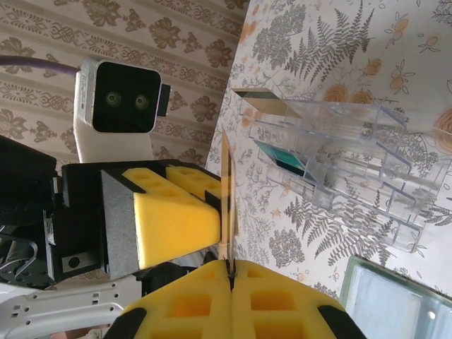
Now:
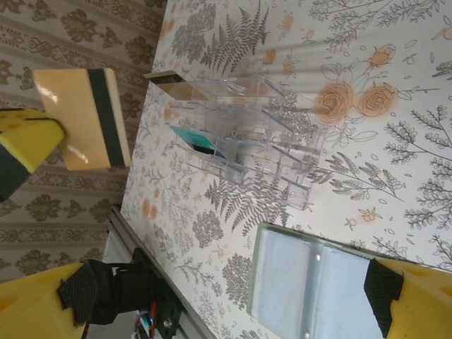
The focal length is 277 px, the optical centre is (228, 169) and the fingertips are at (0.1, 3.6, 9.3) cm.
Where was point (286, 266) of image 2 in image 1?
[386, 316]
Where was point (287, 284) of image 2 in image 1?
[385, 336]
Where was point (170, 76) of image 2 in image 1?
[262, 92]
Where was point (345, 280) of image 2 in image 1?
out of view
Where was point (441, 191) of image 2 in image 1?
out of view
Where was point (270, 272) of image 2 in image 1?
[364, 316]
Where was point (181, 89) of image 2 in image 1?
[272, 105]
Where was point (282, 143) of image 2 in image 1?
[386, 169]
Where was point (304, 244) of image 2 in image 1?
[412, 295]
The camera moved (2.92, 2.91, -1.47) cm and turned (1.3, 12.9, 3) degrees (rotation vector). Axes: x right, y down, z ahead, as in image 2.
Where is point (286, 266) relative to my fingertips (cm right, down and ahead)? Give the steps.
In image 1: (386, 316)
Lens distortion: small
With the camera's turn undone = (386, 316) rotated by (-1.3, -12.9, -3) degrees = (320, 303)
Parallax in y = 303 - 266 = 37 px
Pixels from centre = 303 - 169 = 134 px
Depth = (focal length * move down - pixels from centre * move ahead) / parallax = (277 * 2.91 - 134 * (-1.47)) / 37 = (806.07 - (-196.98)) / 37 = 1003.05 / 37 = 27.1 cm
Right of the camera: about 5.7 cm
Down from the camera: about 9.6 cm
Offset = (right, down, depth) - fingertips = (5.7, 9.6, 27.1) - (0.1, 3.6, 9.3) = (5.6, 6.0, 17.8) cm
If I closed now, would that point be between the fingertips? no
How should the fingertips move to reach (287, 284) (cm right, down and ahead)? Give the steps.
In image 1: (385, 336)
Lens distortion: small
With the camera's turn undone = (385, 336) rotated by (-1.3, -12.9, -3) degrees = (320, 322)
Parallax in y = 322 - 284 = 38 px
Pixels from centre = 322 - 169 = 153 px
Depth = (focal length * move down - pixels from centre * move ahead) / parallax = (277 * 2.91 - 153 * (-1.47)) / 38 = (806.07 - (-224.91)) / 38 = 1030.98 / 38 = 27.1 cm
Right of the camera = (x - centre x) * depth / focal length = (287 - 228) * 27.1 / 277 = 5.8 cm
Down from the camera = (y - centre y) * depth / focal length = (284 - 169) * 27.1 / 277 = 11.3 cm
Offset = (right, down, depth) - fingertips = (5.8, 11.3, 27.1) - (0.1, 3.6, 9.3) = (5.7, 7.7, 17.8) cm
If I closed now, would that point be between the fingertips? no
